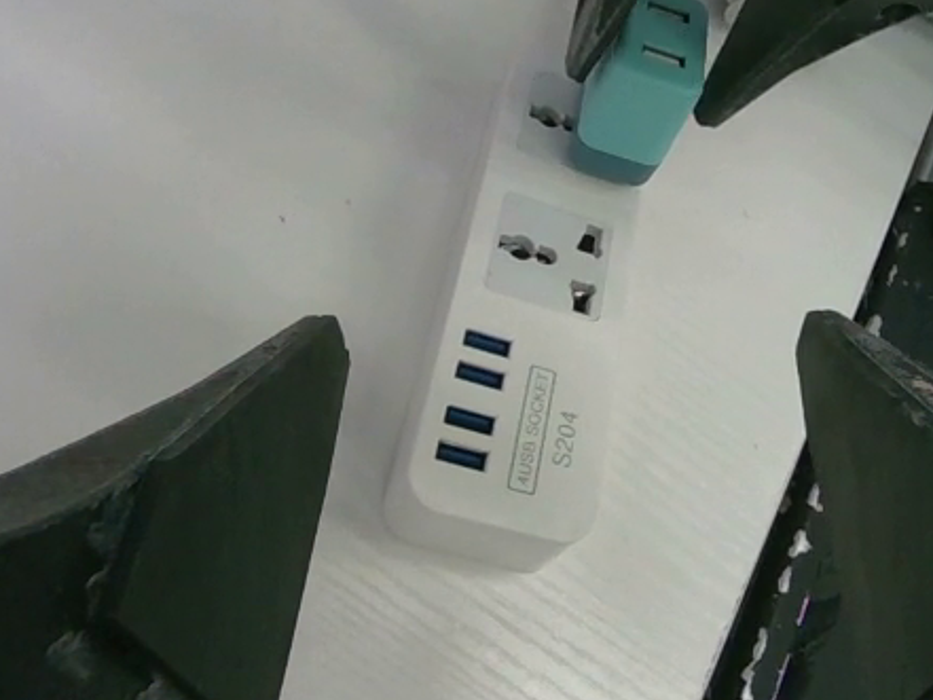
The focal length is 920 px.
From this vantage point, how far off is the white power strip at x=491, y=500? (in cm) 21.8 cm.
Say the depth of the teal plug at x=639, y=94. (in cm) 24.6 cm.
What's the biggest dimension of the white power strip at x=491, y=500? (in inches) 4.4 in.
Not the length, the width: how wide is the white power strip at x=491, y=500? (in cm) 4.7 cm.
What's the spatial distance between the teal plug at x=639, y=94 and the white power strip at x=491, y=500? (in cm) 11.1 cm.
